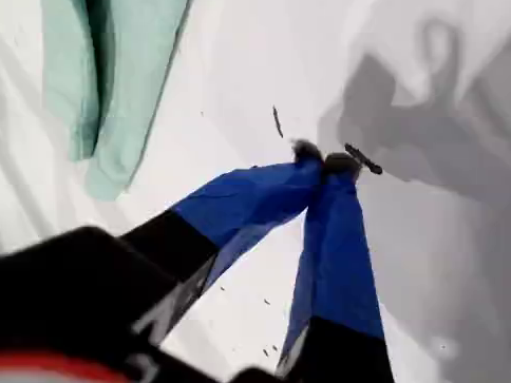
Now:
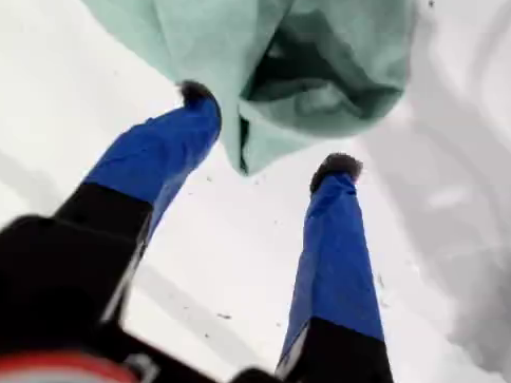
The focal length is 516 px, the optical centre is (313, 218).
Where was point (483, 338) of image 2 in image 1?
[452, 371]
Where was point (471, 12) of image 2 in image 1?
out of view
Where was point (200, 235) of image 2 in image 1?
[141, 206]
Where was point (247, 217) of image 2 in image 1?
[172, 175]
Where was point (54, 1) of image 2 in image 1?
out of view
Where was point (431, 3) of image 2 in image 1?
out of view
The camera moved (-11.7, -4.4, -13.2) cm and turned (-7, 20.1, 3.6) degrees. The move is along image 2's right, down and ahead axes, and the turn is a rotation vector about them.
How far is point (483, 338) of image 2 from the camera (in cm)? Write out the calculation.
Same point in image 1: (452, 371)
Lens distortion: small
With the camera's turn undone = (452, 371) rotated by (7, -20.1, -3.6) degrees = (273, 297)
Disparity in x = 273 − 483 = -210 px
Pixels from centre = 273 − 313 = -40 px
Depth = (focal length × move right − pixels from centre × move ahead) / disparity = (516 × (-11.7) − (-40) × (-13.2)) / (-210) = (-6037.2 − 528) / (-210) = -6565.2 / (-210) = 31.3 cm
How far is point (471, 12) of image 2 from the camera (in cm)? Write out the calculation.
Same point in image 1: out of view, so can't triangulate
Estimated depth ≈ 24.3 cm
